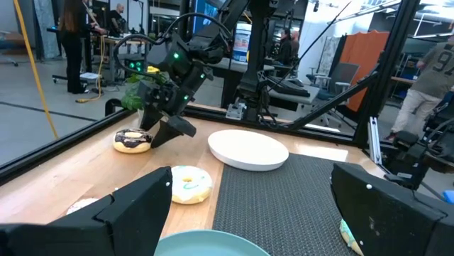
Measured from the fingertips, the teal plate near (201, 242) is 0.214 metres away.
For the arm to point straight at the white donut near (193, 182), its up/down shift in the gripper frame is 0.157 metres down.
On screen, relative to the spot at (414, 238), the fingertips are higher.
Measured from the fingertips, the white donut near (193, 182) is 0.292 metres away.
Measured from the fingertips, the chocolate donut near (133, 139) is 0.434 metres away.
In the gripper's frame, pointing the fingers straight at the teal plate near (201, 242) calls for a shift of 0.045 metres left and 0.171 metres down.
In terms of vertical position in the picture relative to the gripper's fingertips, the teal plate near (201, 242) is further down.
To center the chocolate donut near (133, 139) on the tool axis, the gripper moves 0.215 metres left and 0.128 metres down.
